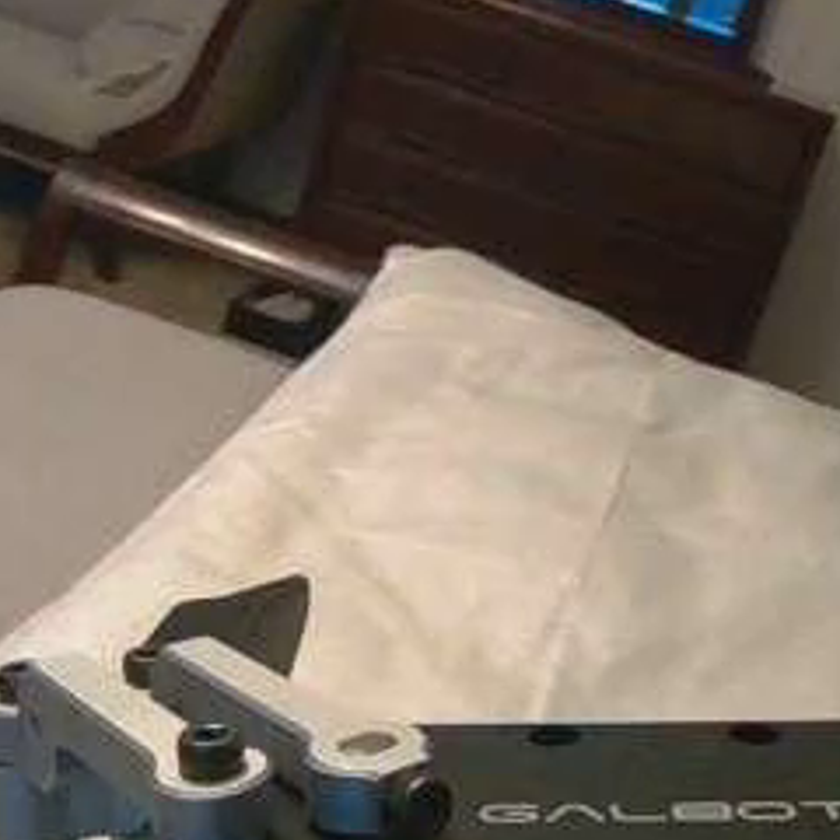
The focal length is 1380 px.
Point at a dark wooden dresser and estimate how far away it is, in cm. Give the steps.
Location: (512, 127)
Opposite edges: (333, 88), (788, 228)
Size in the image = √((788 − 333)² + (228 − 88)²) = 476 px
Physical size ≈ 111.9 cm
Depth = focal length × physical size / size in the image = 1380 × 111.9 / 476 = 324.4 cm
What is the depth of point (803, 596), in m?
1.170
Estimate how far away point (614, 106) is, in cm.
319.1
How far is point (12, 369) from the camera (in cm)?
152.3
